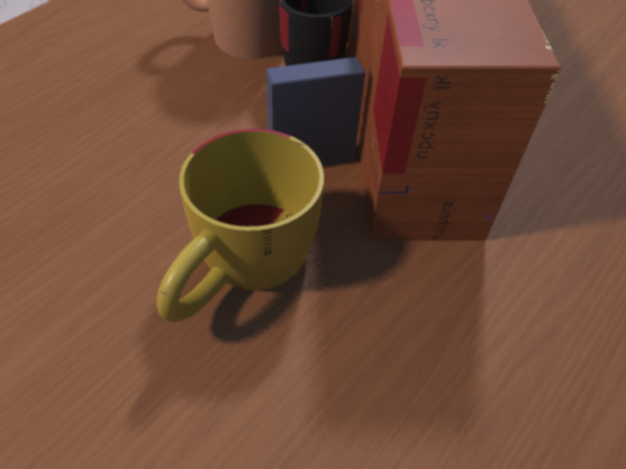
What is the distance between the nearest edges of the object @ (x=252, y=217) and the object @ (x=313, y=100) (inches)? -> Around 1 inch.
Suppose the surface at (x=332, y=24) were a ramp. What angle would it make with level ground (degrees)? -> Around 89 degrees.
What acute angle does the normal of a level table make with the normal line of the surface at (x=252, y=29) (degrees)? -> Around 86 degrees.
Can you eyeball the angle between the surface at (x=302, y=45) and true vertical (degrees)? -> Around 3 degrees.
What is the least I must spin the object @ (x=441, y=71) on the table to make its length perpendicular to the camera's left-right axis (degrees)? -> Around 4 degrees.
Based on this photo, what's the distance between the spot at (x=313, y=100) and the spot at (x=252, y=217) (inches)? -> Around 3 inches.
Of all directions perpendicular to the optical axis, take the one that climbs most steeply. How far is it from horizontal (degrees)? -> Around 41 degrees.
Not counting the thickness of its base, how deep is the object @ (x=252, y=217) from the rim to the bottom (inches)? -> Around 2 inches.
